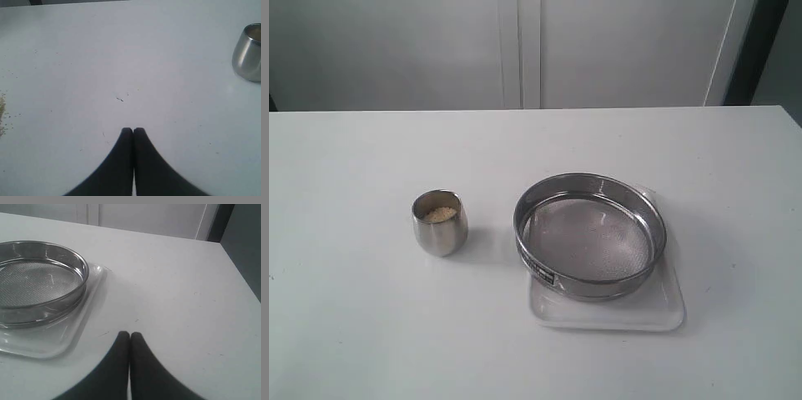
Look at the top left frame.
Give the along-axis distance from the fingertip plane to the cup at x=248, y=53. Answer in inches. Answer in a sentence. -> Along the tool axis, the cup at x=248, y=53 sits beyond the tool tip by 8.1 in.
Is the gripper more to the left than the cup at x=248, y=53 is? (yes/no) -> Yes.
